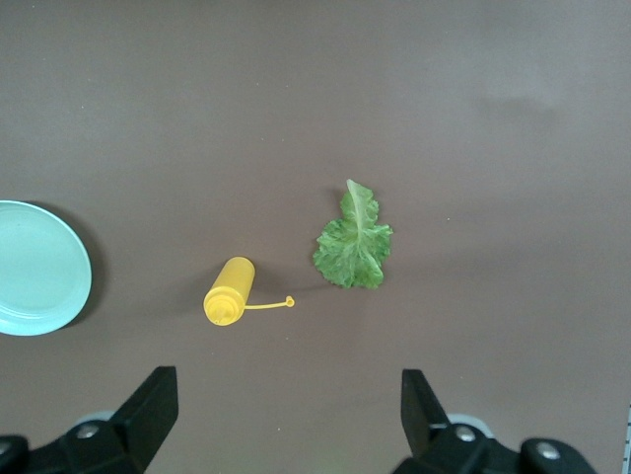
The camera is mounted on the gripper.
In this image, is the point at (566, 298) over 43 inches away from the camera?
no
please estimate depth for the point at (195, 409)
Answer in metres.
The camera is 0.631 metres from the point at (195, 409).
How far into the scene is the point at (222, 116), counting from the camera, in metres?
I'd estimate 0.529 metres.
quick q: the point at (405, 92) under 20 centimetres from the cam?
no
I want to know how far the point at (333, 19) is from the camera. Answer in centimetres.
Its depth is about 51.2 centimetres.
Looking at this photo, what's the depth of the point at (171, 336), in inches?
Around 23.5 inches.
